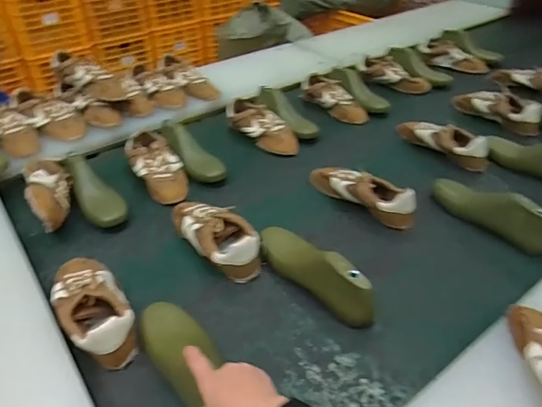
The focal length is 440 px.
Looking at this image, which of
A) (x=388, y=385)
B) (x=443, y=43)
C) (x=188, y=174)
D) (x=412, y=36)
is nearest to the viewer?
(x=388, y=385)

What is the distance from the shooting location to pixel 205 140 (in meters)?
1.085

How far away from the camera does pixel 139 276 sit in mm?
716

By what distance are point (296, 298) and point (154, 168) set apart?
42.4 cm

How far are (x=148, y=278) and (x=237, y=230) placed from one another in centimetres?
16.3

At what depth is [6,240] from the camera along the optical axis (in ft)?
2.484

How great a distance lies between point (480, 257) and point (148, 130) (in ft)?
2.461

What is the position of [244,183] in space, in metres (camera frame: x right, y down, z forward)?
(-0.055, -0.043, 0.923)

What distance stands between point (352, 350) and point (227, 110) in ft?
2.281

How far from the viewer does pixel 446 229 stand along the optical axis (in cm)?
84.5

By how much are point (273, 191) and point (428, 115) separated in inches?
22.03

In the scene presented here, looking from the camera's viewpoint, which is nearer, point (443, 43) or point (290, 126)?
point (290, 126)

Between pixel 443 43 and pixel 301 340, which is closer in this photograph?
pixel 301 340

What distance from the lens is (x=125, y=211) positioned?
83.1 centimetres

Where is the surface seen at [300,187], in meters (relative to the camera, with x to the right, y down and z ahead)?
(0.061, -0.033, 0.898)

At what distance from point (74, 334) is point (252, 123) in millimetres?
640

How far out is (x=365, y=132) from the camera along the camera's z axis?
1118mm

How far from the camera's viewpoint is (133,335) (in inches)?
23.87

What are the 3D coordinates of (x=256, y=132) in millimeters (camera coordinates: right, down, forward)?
(-35, -171, 1048)

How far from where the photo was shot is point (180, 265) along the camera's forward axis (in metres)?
0.731

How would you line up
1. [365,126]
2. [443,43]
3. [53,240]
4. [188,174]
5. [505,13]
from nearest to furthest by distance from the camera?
[53,240] < [188,174] < [365,126] < [443,43] < [505,13]

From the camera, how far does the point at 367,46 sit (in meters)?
1.581

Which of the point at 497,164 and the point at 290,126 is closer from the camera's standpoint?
the point at 497,164
